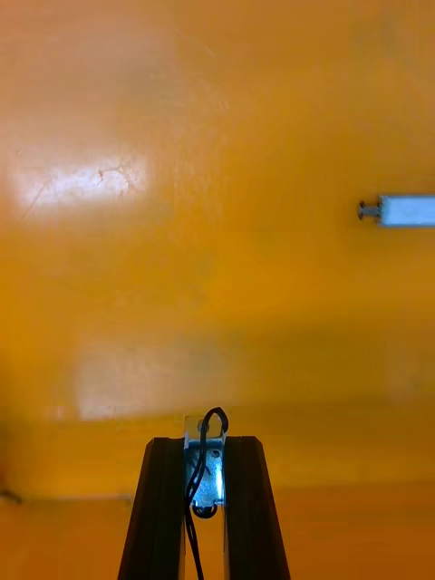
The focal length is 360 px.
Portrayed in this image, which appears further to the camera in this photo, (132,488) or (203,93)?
(132,488)

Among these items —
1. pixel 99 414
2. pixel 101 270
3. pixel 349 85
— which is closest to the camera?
pixel 349 85

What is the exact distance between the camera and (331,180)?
0.452 ft

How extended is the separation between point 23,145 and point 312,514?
21.2 cm

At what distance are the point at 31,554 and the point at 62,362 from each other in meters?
0.101

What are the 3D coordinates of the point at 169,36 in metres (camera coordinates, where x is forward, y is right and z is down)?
(0.125, -0.014, -0.087)

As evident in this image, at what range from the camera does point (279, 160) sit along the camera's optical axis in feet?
0.448

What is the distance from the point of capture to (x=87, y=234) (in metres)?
0.149

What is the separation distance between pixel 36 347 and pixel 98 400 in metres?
0.039

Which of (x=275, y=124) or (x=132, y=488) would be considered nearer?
(x=275, y=124)

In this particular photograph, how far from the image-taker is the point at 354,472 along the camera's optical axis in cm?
18.2

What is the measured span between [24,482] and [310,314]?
0.179 metres

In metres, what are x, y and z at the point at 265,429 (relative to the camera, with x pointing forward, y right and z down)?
(0.176, 0.028, 0.073)

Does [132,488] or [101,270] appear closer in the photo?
[101,270]

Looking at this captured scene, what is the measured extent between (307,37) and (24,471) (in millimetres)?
242

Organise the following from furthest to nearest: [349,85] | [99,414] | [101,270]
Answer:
1. [99,414]
2. [101,270]
3. [349,85]

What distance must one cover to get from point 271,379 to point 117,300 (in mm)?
80

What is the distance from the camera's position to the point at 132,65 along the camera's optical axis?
128mm

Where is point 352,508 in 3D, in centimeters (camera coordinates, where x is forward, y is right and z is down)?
(17.4, 7.1, 11.2)

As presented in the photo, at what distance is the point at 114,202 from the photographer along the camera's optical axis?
14.4 centimetres

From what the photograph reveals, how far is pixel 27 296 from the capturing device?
0.159m

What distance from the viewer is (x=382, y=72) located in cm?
12.6

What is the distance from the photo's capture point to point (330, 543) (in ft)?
0.527
